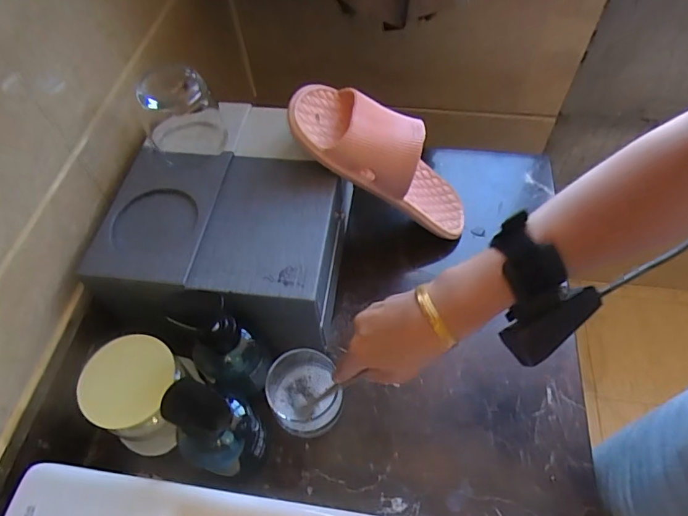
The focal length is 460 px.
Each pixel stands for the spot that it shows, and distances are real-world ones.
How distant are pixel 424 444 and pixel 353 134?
32.1cm

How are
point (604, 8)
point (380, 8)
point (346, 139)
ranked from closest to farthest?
1. point (346, 139)
2. point (380, 8)
3. point (604, 8)

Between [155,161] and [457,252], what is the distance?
0.377 meters

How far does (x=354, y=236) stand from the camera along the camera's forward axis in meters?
0.628

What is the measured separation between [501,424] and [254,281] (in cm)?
28.8

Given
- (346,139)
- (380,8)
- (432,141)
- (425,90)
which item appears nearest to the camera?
(346,139)

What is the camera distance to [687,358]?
3.898 ft

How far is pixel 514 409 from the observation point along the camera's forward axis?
479mm

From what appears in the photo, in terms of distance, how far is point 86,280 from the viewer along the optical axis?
44.1cm

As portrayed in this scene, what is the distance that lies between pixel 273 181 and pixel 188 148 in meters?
0.112

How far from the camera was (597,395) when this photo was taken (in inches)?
45.15

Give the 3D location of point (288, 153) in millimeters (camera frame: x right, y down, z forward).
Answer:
(-61, -115, 510)

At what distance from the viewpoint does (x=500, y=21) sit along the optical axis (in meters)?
0.737

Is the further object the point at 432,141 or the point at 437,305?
the point at 432,141

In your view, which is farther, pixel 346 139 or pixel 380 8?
pixel 380 8

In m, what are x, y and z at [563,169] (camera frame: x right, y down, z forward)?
(0.462, -0.186, 0.970)

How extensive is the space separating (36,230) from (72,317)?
0.301ft

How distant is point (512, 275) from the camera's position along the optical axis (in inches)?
11.92

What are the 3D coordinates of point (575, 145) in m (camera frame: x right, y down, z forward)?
(0.463, -0.224, 0.921)

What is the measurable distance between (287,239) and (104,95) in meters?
0.247

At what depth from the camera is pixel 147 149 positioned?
0.522 meters

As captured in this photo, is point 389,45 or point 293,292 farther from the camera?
point 389,45

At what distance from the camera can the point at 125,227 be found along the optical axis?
46.6cm
